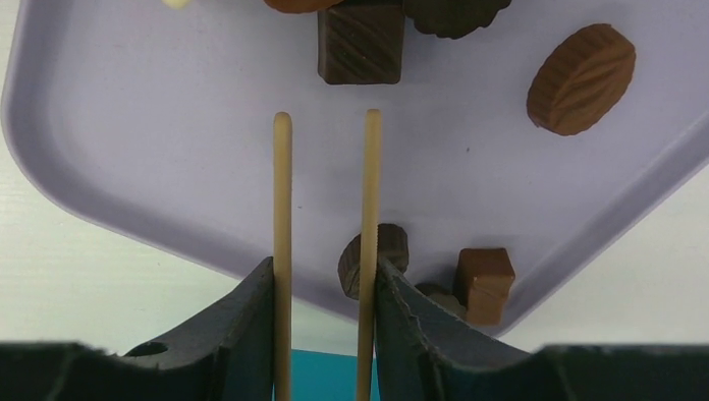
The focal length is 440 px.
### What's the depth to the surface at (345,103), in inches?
~6.1 inches

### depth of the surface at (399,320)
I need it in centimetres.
~9.2 centimetres

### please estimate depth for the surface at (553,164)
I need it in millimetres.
~176 millimetres

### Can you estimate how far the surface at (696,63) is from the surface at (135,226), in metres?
~0.209 metres

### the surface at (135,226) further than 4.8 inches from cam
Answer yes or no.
yes

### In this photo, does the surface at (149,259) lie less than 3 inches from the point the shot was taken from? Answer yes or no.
no

